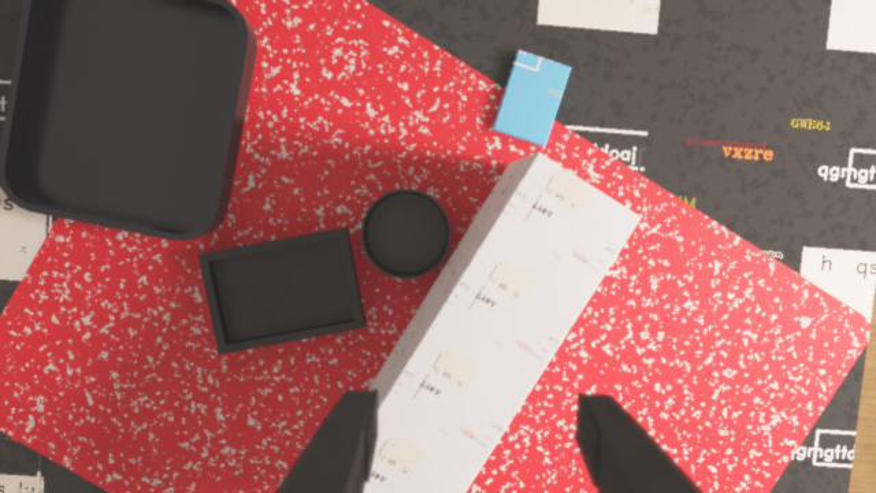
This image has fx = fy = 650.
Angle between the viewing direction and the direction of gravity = 4 deg
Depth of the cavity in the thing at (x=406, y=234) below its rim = 17 mm
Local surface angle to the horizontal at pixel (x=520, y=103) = 0 deg
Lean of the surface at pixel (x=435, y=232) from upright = 90 deg
